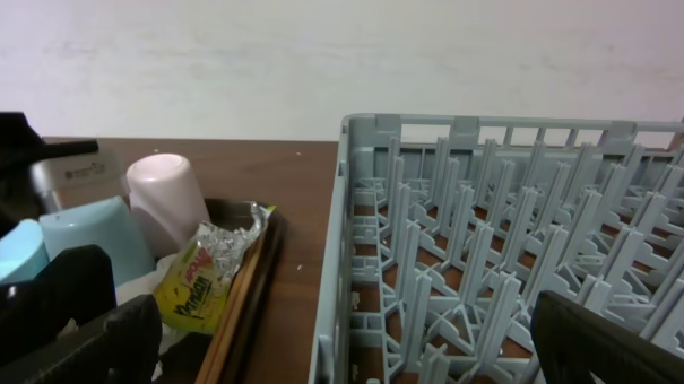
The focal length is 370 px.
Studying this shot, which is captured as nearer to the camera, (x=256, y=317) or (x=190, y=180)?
(x=256, y=317)

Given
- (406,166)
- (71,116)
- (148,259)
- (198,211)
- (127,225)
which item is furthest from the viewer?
(71,116)

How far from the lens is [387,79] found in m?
0.561

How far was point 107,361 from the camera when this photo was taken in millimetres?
77

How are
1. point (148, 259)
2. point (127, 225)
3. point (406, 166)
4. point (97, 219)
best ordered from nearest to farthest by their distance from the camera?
point (97, 219) → point (127, 225) → point (148, 259) → point (406, 166)

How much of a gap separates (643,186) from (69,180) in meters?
0.533

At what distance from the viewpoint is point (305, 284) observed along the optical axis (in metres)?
0.335

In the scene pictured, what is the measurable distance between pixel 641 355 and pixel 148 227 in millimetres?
363

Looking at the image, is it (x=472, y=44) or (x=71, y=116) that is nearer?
(x=472, y=44)

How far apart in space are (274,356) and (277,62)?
16.82 inches

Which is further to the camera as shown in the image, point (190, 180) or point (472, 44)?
point (472, 44)

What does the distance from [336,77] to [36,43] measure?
45.2 centimetres

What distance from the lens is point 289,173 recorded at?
520 millimetres

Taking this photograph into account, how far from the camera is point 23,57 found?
56.1cm

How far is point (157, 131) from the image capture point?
614 millimetres

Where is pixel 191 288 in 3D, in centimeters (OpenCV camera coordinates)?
(-12.2, 7.9, 29.9)

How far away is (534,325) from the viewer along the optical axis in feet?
0.305

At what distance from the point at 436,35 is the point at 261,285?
42.5 cm

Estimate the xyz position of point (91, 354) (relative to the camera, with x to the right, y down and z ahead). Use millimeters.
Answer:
(-49, 32, 72)

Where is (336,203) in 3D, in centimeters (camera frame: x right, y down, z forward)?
(-0.4, 0.9, 26.7)

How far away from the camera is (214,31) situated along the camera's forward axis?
1.751 ft

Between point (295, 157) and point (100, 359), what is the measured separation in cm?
49.7

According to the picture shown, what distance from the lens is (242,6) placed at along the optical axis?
517mm
